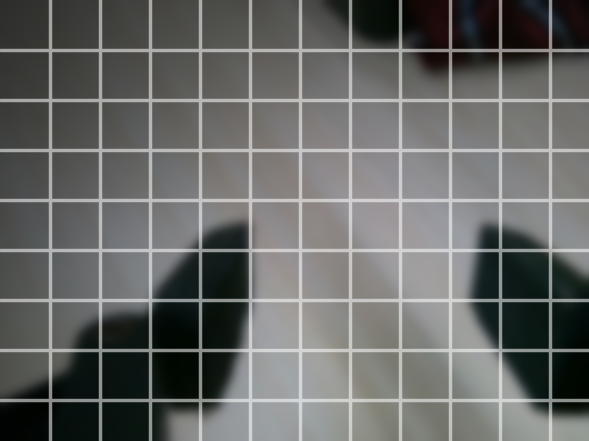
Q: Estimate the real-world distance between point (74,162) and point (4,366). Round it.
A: 10 cm
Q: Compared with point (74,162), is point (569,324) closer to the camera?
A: Yes
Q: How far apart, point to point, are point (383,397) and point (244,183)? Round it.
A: 11 cm
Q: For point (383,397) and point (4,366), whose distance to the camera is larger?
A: Point (4,366)
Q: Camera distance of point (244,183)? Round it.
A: 19 cm
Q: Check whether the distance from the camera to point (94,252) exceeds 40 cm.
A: No
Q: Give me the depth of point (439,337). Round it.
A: 15 cm
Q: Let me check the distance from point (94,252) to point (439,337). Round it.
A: 16 cm
